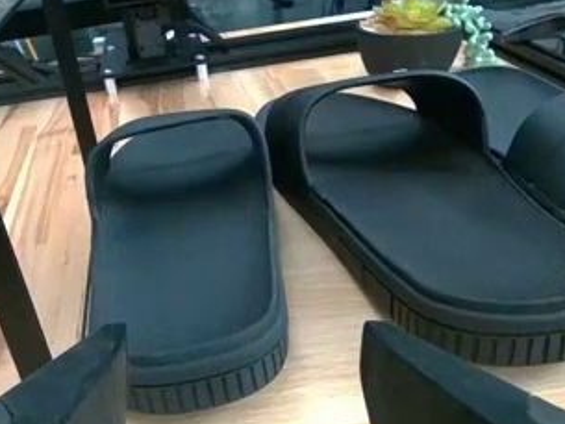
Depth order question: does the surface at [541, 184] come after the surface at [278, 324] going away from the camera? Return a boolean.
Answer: true
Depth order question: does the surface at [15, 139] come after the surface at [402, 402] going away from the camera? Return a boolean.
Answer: true
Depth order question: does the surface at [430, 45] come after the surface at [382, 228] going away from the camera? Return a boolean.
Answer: true
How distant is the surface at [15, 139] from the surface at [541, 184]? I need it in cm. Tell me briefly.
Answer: The straight-line distance between the surface at [541, 184] and the surface at [15, 139] is 48.6 centimeters.
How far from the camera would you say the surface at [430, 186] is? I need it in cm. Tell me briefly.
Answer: The surface at [430, 186] lies at roughly 30.1 centimeters from the camera.
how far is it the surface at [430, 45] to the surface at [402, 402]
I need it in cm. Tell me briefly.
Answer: From the surface at [430, 45] to the surface at [402, 402] it is 53.8 centimeters.
